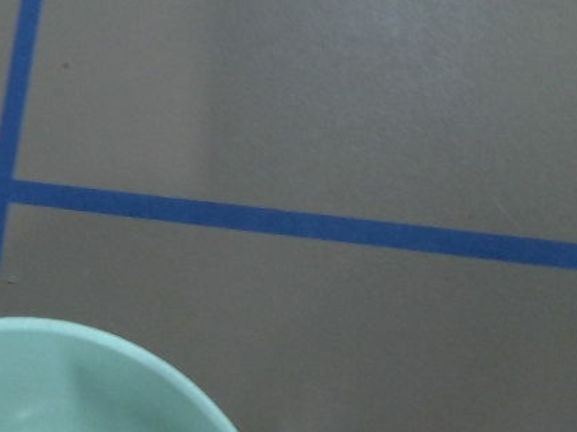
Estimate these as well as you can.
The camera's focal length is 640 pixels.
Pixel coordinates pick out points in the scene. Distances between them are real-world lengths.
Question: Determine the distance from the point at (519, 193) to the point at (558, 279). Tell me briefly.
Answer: Roughly 0.036 m in a straight line.

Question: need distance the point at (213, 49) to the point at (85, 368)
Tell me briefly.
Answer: It comes to 0.151 m.

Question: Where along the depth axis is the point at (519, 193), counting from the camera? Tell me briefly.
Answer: I'd say 0.259 m.

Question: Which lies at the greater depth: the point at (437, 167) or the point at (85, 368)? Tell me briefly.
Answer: The point at (437, 167), I'd say.

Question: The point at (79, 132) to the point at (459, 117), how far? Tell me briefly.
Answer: They're about 0.156 m apart.

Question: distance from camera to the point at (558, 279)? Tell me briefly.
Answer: About 0.252 m.

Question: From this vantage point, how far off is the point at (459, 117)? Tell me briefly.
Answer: About 0.264 m from the camera.

